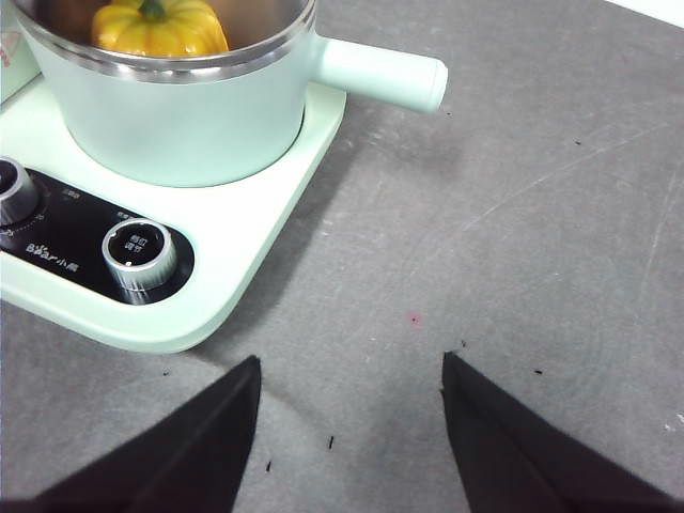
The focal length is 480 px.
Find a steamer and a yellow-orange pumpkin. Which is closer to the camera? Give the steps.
Steamer: at (181, 129), depth ≈ 25.4 cm
Yellow-orange pumpkin: at (161, 27), depth ≈ 28.8 cm
Depths: 25.4 < 28.8
Answer: steamer
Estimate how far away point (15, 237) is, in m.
0.256
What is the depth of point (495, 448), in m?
0.087
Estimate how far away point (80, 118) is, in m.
0.264
